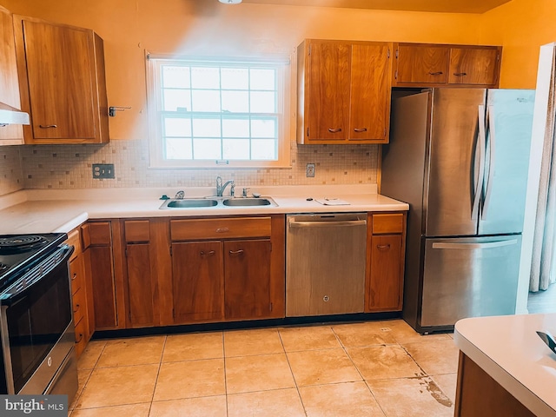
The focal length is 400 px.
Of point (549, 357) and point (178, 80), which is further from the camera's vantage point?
point (178, 80)

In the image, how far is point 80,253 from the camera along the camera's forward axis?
2.51m

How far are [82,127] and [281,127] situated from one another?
1522 millimetres

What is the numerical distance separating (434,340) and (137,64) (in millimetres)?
2993

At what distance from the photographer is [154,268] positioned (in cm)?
277

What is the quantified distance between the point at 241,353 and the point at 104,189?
1.67 m

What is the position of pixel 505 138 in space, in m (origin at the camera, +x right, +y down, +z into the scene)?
(1.54, -0.47, 2.74)

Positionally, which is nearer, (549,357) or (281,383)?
(549,357)

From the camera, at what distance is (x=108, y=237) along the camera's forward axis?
2.69 metres

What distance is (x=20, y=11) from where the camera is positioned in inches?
116

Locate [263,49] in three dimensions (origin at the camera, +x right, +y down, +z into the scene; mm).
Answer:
(-115, -1278, 3244)

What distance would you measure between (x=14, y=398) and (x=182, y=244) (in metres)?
1.37

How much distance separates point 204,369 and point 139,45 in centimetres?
240

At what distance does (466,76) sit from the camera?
324 cm

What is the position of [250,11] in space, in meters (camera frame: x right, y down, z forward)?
(-0.21, -1.54, 3.18)

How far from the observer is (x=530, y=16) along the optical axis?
2953 millimetres

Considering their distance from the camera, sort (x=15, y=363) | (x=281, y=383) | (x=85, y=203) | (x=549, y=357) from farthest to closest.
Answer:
(x=85, y=203)
(x=281, y=383)
(x=15, y=363)
(x=549, y=357)

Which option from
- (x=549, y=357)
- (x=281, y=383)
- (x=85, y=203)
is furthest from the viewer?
(x=85, y=203)

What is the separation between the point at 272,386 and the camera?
2291mm

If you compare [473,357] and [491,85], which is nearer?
[473,357]

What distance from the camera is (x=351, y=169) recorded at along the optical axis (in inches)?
138

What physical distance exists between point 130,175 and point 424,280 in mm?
2379

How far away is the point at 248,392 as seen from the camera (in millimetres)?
2234
